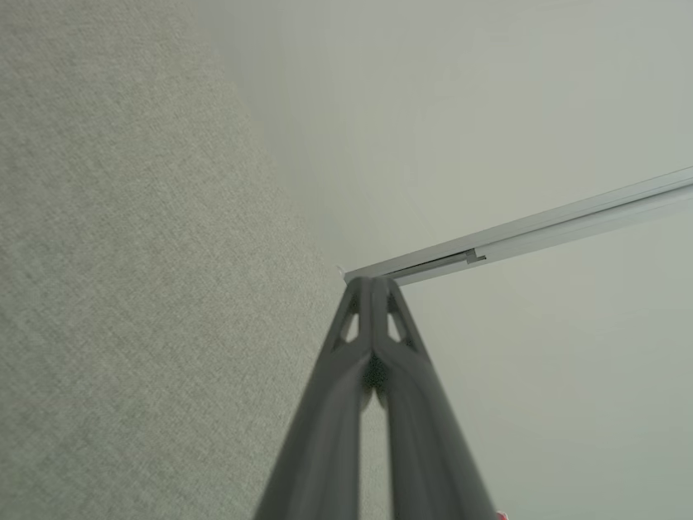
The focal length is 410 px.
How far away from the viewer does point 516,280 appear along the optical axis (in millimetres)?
695

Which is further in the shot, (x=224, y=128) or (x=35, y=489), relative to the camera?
(x=224, y=128)

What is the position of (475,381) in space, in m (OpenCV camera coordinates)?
(0.268, 0.251, 0.814)

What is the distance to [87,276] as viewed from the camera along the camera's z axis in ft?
0.593

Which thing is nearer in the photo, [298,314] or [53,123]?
[53,123]

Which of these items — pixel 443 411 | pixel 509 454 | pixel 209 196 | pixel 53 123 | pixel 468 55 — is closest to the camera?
pixel 443 411

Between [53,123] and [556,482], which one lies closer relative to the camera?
[53,123]

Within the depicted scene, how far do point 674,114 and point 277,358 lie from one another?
2.083 ft

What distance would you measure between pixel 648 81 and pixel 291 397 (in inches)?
24.40

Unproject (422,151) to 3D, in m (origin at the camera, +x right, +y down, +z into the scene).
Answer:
(0.122, -0.173, 0.633)

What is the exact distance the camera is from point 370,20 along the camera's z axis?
1.860ft

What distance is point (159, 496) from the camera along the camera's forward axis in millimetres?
179

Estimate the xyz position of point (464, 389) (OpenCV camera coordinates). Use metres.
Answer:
(0.248, 0.273, 0.832)

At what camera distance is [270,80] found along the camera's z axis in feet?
2.090

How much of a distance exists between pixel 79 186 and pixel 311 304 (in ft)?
0.635

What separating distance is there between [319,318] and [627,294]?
0.592 metres

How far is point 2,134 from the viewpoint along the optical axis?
0.167m

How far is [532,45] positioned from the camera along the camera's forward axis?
0.533m

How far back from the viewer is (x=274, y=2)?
58.7cm

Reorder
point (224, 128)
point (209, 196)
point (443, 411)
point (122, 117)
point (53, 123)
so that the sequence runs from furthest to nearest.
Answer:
point (224, 128) → point (209, 196) → point (122, 117) → point (53, 123) → point (443, 411)

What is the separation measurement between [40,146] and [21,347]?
0.085 m

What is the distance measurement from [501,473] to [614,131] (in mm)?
782

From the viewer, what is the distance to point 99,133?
208mm
